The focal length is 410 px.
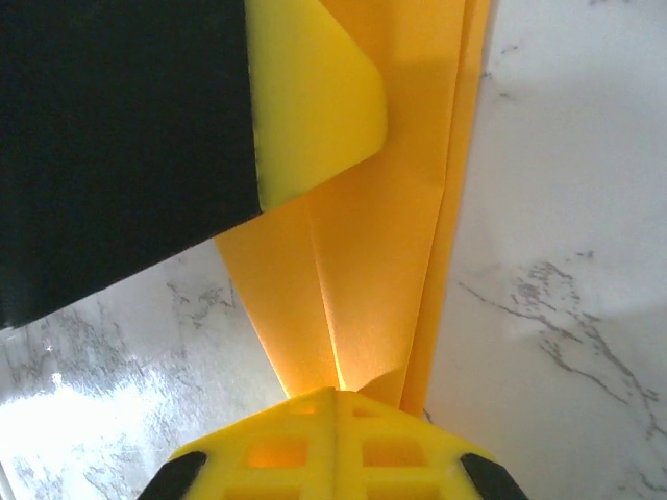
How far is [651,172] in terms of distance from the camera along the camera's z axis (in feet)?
0.206

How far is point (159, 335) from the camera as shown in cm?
14.2

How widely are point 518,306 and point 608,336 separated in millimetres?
14

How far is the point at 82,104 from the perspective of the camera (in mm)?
48

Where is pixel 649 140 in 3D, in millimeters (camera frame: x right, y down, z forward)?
(49, -18, 63)

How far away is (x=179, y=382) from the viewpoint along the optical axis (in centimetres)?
13.7

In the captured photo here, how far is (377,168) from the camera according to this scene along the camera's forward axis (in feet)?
0.285

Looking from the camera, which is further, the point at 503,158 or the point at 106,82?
the point at 503,158

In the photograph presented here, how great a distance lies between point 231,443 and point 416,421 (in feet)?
0.107

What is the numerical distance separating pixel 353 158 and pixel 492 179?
0.087 ft

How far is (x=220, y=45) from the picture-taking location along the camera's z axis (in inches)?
2.01

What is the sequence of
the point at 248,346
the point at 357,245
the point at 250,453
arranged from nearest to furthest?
1. the point at 250,453
2. the point at 357,245
3. the point at 248,346

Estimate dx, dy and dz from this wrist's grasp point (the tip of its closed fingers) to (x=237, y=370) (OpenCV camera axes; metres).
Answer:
(-0.029, -0.002, 0.027)

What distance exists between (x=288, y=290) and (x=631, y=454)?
0.075m

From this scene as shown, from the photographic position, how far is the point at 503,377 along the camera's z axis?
77 mm

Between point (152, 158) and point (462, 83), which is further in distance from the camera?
point (462, 83)

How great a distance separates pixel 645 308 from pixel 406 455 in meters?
0.045

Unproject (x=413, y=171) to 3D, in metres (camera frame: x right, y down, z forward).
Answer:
(0.016, -0.017, 0.083)

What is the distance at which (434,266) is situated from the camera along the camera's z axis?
83 millimetres

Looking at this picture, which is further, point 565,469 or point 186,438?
point 186,438

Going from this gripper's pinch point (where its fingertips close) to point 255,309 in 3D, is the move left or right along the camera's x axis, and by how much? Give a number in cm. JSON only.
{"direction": "left", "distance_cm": 2.2}

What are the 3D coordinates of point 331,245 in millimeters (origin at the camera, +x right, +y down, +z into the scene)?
(0, -2, 95)

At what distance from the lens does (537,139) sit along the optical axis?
7.2 centimetres

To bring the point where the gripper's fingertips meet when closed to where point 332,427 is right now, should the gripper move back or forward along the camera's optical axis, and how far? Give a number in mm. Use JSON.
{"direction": "back", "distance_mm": 21}

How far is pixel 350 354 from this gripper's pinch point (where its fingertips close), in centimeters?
1.3

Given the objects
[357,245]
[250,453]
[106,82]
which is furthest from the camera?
[357,245]

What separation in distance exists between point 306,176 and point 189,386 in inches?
4.00
